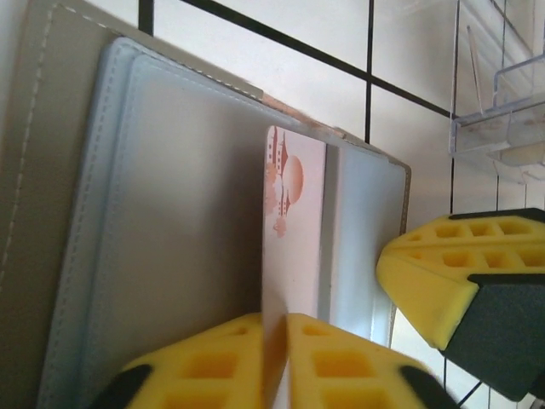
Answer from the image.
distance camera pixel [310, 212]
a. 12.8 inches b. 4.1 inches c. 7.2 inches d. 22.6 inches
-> b
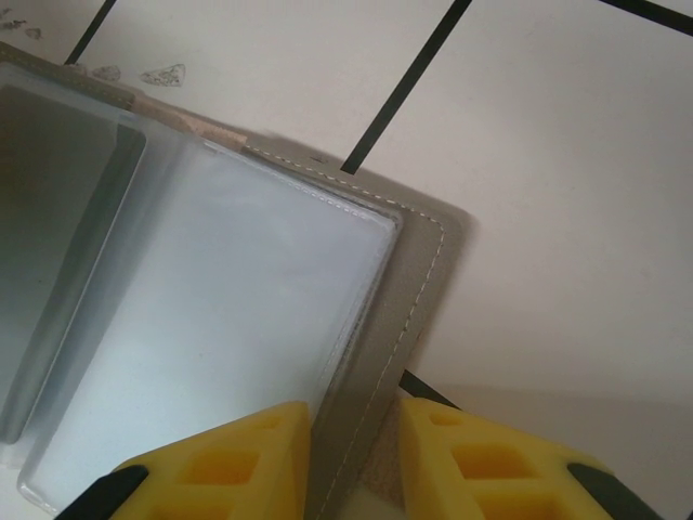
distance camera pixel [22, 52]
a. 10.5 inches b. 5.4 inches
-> b
